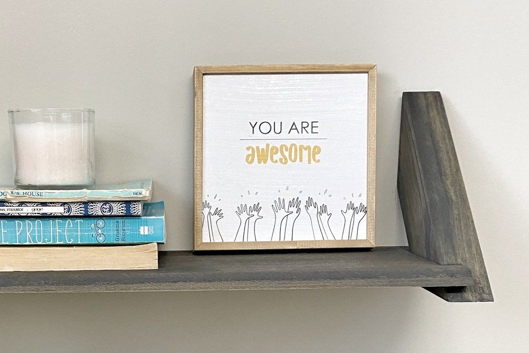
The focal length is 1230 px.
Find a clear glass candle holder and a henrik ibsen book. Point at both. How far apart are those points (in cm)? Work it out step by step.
Clear glass candle holder: at (53, 147), depth ≈ 101.3 cm
Henrik ibsen book: at (32, 194), depth ≈ 98.9 cm
Difference in the image plane ≈ 4.4 cm
Depth difference = 101.3 - 98.9 = 2.4 cm
Distance = sqrt(difference in the image plane^2 + depth difference^2) = sqrt(4.4^2 + 2.4^2) = 5.0 cm
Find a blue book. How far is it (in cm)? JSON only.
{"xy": [44, 229], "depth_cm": 99.6}
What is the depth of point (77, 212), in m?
0.99
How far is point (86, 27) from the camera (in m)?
1.11
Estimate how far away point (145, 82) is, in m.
1.11
